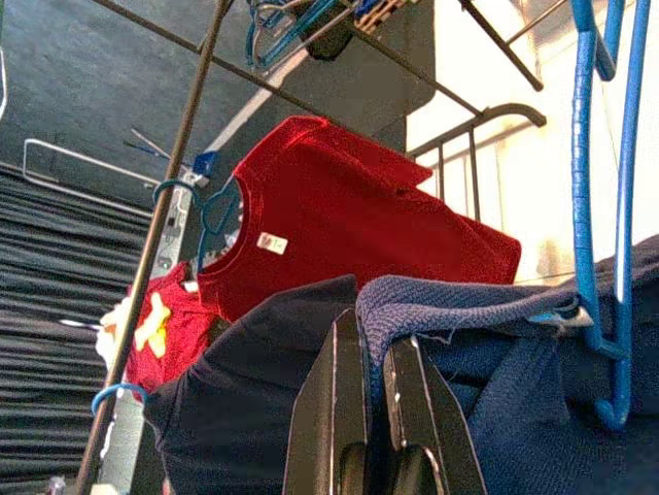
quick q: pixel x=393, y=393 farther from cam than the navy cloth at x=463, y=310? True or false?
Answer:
false
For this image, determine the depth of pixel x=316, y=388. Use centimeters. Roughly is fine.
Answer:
8
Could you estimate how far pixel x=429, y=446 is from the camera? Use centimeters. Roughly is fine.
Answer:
7
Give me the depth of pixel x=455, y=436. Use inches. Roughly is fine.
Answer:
3
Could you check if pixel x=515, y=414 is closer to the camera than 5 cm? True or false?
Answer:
false
